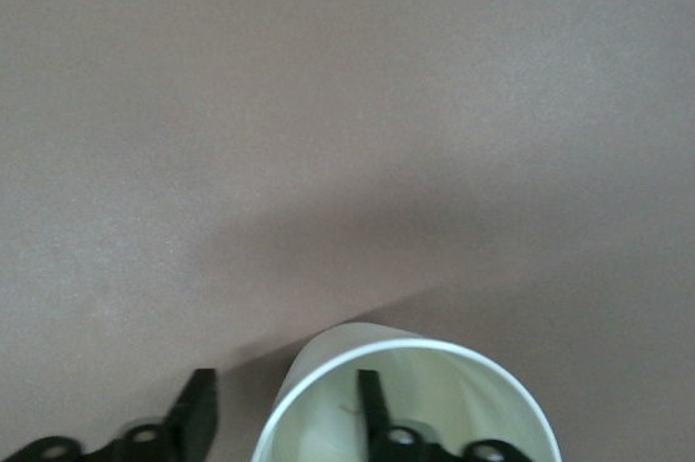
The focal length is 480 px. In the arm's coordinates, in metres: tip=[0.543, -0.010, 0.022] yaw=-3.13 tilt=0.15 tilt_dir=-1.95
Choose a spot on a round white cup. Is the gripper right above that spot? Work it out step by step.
Round white cup: pixel (441, 385)
Where the gripper would land: (284, 412)
Offset right in the image ≈ 0.058 m
Offset up in the image ≈ 0.003 m
Image right, in the arm's axes = (cos(yaw), sin(yaw)) = (cos(-3.13), sin(-3.13)) = (-1.000, -0.012)
Image up, in the arm's axes = (-sin(yaw), cos(yaw)) = (0.012, -1.000)
Move = offset right * image right + offset up * image up = 0.058 * (-1.000, -0.012) + 0.003 * (0.012, -1.000) = (-0.058, -0.004) m
Goal = tip + move = (0.543, -0.010) + (-0.058, -0.004) = (0.485, -0.014) m
Distance to move = sqrt((-0.058)^2 + (-0.004)^2) = 0.058 m
Lined up (within 0.02 m)? 0.058 >= 0.02, so no
